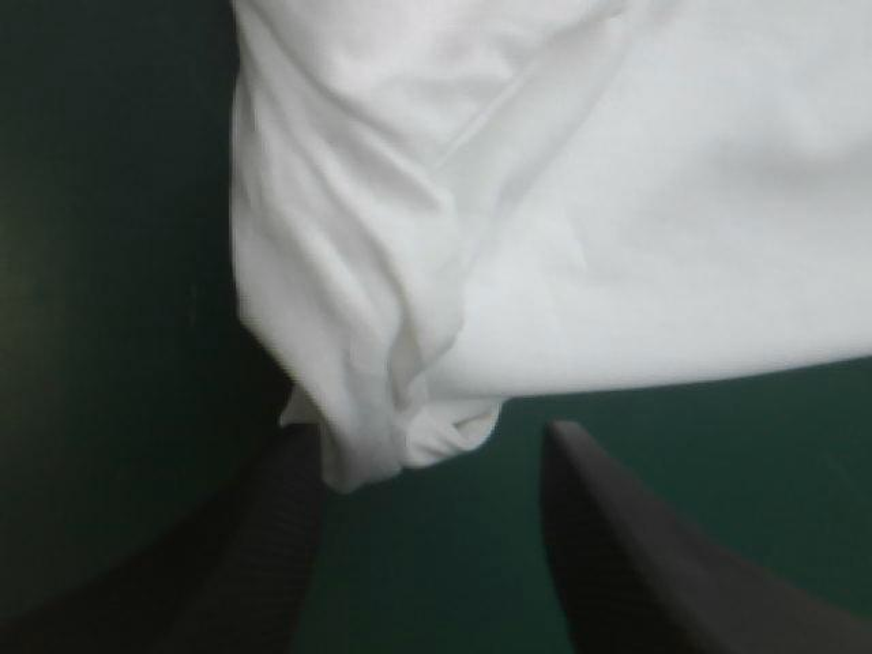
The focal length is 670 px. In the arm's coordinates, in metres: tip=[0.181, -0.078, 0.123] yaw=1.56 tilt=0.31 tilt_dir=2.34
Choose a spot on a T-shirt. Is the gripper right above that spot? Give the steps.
T-shirt: at (545, 220)
Spot straight below the gripper: (391, 391)
Error right in the image ≈ 0.035 m
Error up in the image ≈ 0.042 m
Image right, in the arm's axes = (cos(yaw), sin(yaw)) = (cos(1.56), sin(1.56)) = (0.011, 1.000)
Image up, in the arm's axes = (-sin(yaw), cos(yaw)) = (-1.000, 0.011)
Move = error right × image right + error up × image up = 0.035 × (0.011, 1.000) + 0.042 × (-1.000, 0.011) = (-0.042, 0.035) m
Target = tip + move = (0.181, -0.078) + (-0.042, 0.035) = (0.139, -0.043) m
Length of the move = √((-0.042)² + 0.035²) = 0.055 m
Lined up (within 0.02 m)? 0.055 ≥ 0.02, so no
